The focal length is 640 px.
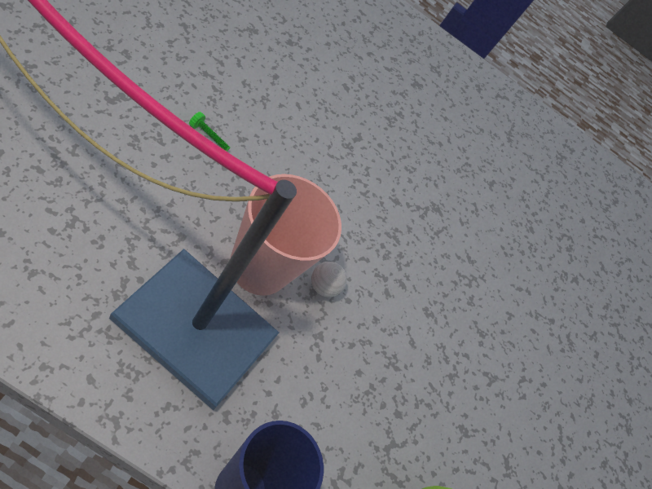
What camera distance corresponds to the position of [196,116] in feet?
2.30

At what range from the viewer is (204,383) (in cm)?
56.4

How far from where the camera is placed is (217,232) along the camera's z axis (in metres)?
0.66

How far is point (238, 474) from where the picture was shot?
455mm

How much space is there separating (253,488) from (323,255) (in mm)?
211

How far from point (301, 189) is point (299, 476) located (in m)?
0.26

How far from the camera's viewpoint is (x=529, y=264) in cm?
83.3

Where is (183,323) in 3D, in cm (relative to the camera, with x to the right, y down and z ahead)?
(-13.0, 7.3, 58.3)

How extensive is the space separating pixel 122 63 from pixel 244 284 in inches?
11.73

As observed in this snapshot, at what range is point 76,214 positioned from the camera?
1.995 feet

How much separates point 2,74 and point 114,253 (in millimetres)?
228

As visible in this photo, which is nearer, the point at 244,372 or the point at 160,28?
the point at 244,372

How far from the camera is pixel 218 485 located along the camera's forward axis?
0.52 meters

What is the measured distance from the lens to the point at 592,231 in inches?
36.27

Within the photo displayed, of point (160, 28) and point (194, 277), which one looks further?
point (160, 28)

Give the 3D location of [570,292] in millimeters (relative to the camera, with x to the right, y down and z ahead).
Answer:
(323, 64, 839)
